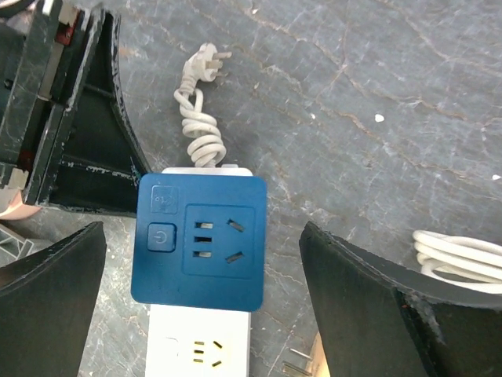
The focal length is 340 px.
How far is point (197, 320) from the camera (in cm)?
26.1
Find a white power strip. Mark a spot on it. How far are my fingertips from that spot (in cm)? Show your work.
Where the fingertips would meet: at (202, 227), depth ~ 15.0 cm
White power strip: at (197, 337), depth ~ 25.8 cm
Ahead = object depth - fingertip depth = 25.8 - 15.0 = 10.8 cm
Right of the fingertips ~ -0.5 cm
Down from the fingertips ~ 9.6 cm
Total distance = sqrt(ahead**2 + right**2 + down**2) = sqrt(10.8**2 + (-0.5)**2 + 9.6**2) = 14.5 cm
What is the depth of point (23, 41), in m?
0.161
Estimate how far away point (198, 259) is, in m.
0.148
